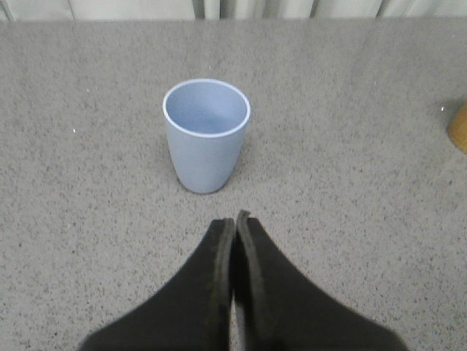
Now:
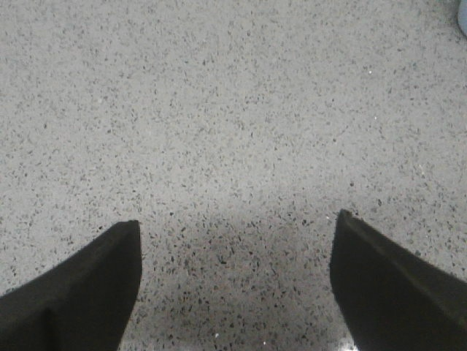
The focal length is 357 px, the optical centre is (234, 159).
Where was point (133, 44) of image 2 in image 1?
[102, 183]
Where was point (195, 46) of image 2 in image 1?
[151, 188]
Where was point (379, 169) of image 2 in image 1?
hidden
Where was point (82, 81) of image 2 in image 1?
[57, 210]
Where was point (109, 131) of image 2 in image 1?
[74, 252]
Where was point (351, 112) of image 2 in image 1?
hidden
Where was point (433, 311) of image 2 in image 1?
on the gripper
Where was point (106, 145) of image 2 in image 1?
[70, 264]
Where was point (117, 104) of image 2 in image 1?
[84, 230]
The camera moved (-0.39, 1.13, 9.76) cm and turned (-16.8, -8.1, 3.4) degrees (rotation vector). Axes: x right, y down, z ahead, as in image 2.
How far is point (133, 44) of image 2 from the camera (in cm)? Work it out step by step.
Same point in image 1: (102, 183)
Lens distortion: small
Corrected for the turn = (102, 183) rotated by (16.8, 8.1, -3.4) degrees = (154, 84)
Disparity in y = 84 - 44 = 40 px
Pixels from centre = 84 - 159 = -75 px
Depth = (focal length · move down - pixels from centre · move ahead) / disparity = (357 · 1.13 - (-75) · 9.76) / 40 = (403.41 - (-732)) / 40 = 1135.41 / 40 = 28.4 cm
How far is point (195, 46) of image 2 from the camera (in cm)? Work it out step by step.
Same point in image 1: (151, 188)
Lens distortion: small
Corrected for the turn = (151, 188) rotated by (16.8, 8.1, -3.4) degrees = (201, 86)
Disparity in y = 86 - 46 = 40 px
Pixels from centre = 86 - 159 = -73 px
Depth = (focal length · move down - pixels from centre · move ahead) / disparity = (357 · 1.13 - (-73) · 9.76) / 40 = (403.41 - (-712.48)) / 40 = 1115.89 / 40 = 27.9 cm
